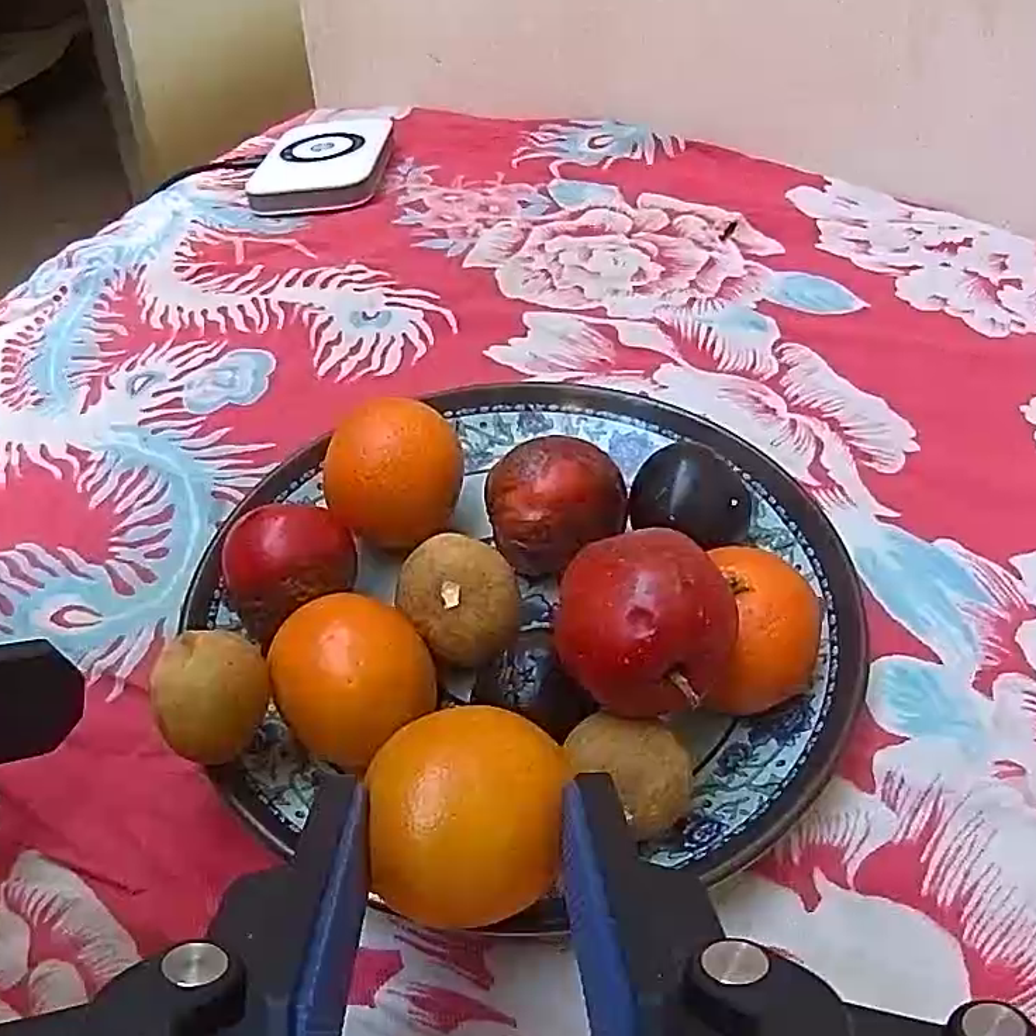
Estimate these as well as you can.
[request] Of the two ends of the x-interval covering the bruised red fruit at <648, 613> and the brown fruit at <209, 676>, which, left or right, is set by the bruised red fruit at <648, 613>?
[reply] Right
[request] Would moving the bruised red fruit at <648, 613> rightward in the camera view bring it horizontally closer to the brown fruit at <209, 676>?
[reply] No
